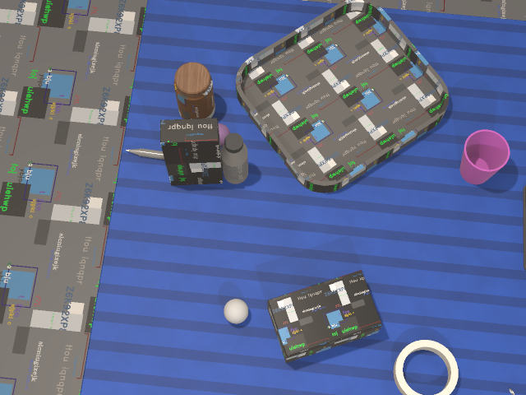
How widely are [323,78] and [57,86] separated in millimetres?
1091

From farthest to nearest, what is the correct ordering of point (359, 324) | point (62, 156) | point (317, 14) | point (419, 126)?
point (62, 156) > point (317, 14) > point (419, 126) > point (359, 324)

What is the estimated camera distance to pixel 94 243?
7.627ft

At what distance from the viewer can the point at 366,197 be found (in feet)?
5.082

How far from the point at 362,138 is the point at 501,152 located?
0.237 metres

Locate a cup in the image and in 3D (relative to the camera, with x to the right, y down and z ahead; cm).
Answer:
[483, 155], at (38.0, -7.1, 156.0)

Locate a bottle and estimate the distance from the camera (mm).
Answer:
(234,159), 1462 mm

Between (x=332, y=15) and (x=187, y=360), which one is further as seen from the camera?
(x=332, y=15)

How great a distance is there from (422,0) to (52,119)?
109.1 centimetres

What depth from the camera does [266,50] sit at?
1.606 meters

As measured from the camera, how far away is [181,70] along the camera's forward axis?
1.496 meters

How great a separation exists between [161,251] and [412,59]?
56.5 centimetres

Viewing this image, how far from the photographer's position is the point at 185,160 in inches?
57.14

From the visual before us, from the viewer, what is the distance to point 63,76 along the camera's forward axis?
2.492 metres

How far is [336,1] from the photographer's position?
257.8 cm

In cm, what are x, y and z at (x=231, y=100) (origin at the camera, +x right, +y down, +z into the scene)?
(-5.6, -17.2, 161.1)

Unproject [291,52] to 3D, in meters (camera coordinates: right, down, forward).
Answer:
(0.051, -0.263, 1.642)

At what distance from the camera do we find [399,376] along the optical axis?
1419 millimetres

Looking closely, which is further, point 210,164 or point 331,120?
point 331,120
